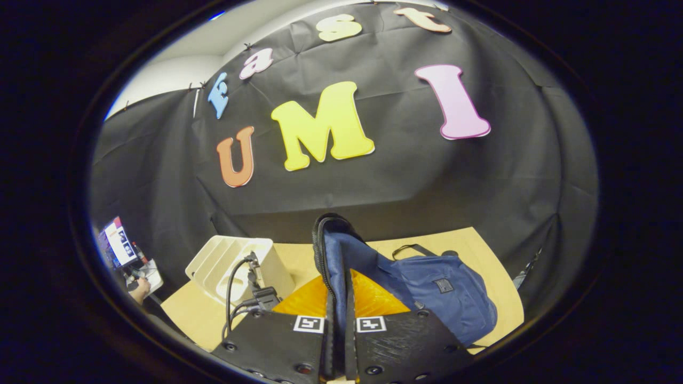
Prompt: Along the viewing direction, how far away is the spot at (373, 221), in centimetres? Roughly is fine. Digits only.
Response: 60

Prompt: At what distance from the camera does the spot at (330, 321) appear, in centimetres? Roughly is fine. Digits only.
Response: 6

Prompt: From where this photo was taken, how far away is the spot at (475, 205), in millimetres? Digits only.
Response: 472

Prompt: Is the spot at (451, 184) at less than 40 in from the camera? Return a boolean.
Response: true

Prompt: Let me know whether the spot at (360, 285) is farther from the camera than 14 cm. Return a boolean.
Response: false

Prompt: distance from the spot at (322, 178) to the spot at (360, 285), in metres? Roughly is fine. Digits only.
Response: 0.52

